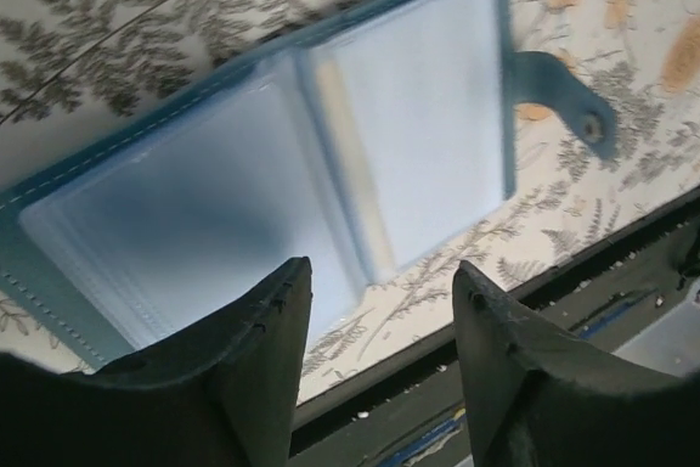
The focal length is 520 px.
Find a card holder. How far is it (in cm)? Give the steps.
Position in the image: (328, 155)
Endpoints: (44, 324), (542, 53)
Apparent size = sqrt((542 - 44)**2 + (324 - 53)**2) = 567 px
True size ~ 16.8 cm
Distance from the camera = focal length * true size / apparent size = 520 * 16.8 / 567 = 15.4 cm
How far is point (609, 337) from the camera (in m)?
0.405
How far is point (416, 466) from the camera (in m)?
0.315
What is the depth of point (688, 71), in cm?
26.8
